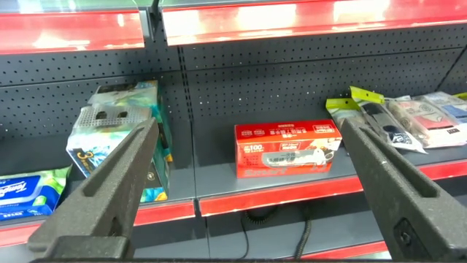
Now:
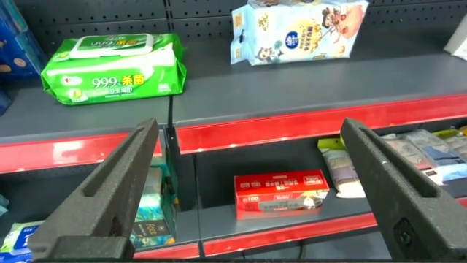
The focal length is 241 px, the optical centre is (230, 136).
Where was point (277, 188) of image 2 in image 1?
[283, 136]
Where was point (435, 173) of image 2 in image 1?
[457, 131]
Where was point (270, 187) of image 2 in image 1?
[275, 135]
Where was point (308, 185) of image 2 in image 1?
[318, 134]
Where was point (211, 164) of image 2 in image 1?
[210, 124]
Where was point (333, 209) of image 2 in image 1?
[344, 168]
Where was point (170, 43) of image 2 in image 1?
out of view
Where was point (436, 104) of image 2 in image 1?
out of view
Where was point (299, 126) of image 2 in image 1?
[315, 14]
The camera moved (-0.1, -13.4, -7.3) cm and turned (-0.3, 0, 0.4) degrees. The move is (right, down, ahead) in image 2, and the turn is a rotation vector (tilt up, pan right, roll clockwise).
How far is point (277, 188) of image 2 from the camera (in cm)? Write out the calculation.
Match in image 1: (283, 136)
Lens distortion: small
With the camera's turn undone = (283, 136) rotated by (0.3, 0, -0.4) degrees = (283, 134)
Shift in y = 134 - 188 = -54 px
Pixels from centre = 134 - 136 = -2 px
Depth = (focal length × move down - pixels from centre × move ahead) / shift = (241 × (-13.4) - (-2) × (-7.3)) / (-54) = (-3229.4 - 14.6) / (-54) = -3244 / (-54) = 60.1 cm
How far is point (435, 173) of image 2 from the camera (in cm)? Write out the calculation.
Match in image 1: (457, 131)
Lens distortion: small
With the camera's turn undone = (457, 131) rotated by (0.3, 0, -0.4) degrees = (457, 128)
Shift in y = 128 - 173 = -45 px
Pixels from centre = 128 - 136 = -8 px
Depth = (focal length × move down - pixels from centre × move ahead) / shift = (241 × (-13.4) - (-8) × (-7.3)) / (-45) = (-3229.4 - 58.4) / (-45) = -3287.8 / (-45) = 73.1 cm
